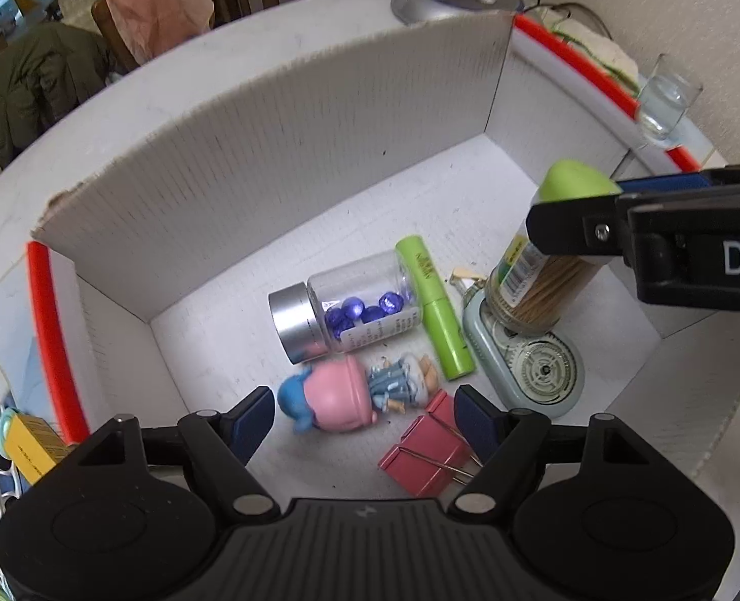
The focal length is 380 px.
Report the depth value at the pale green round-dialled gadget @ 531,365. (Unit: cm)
18.4 cm.
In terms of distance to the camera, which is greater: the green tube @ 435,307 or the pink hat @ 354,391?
The green tube.
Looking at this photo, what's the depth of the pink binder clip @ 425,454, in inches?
6.7 in.
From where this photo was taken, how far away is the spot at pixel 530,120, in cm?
21.3 cm.
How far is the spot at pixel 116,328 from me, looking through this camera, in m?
0.158 m.
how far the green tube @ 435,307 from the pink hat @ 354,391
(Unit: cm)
6.1 cm.
